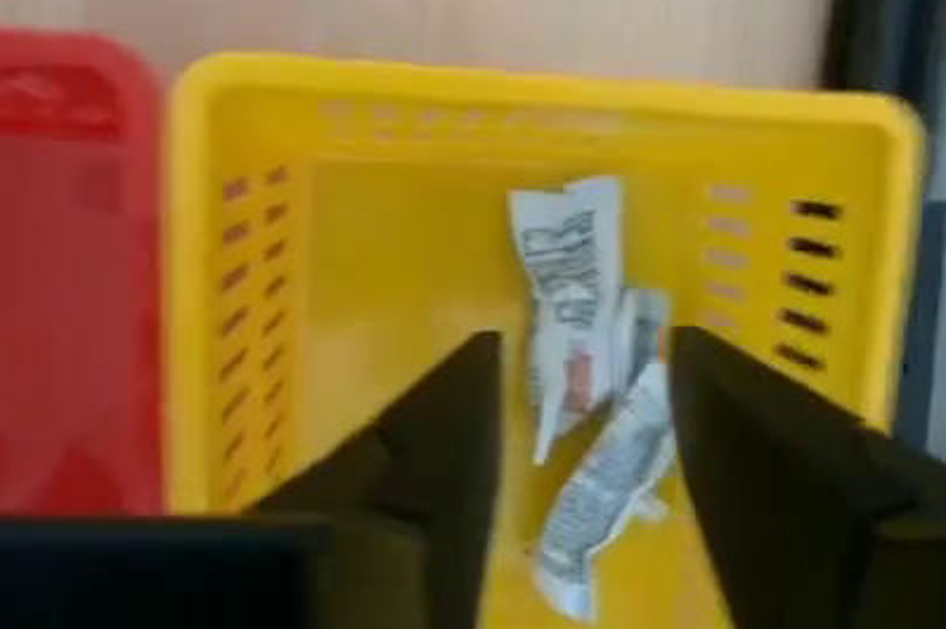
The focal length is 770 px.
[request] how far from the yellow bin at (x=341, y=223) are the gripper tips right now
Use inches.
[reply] 2.8 inches.
